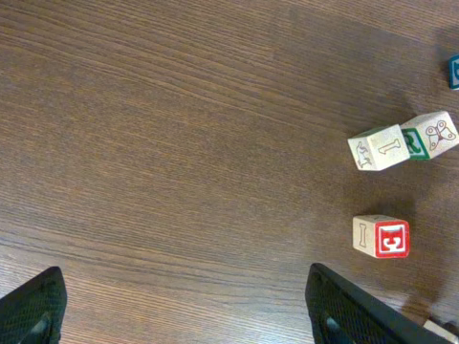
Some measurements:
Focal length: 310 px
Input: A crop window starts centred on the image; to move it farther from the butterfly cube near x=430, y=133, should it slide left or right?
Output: left
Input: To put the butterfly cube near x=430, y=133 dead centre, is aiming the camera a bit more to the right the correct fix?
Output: yes
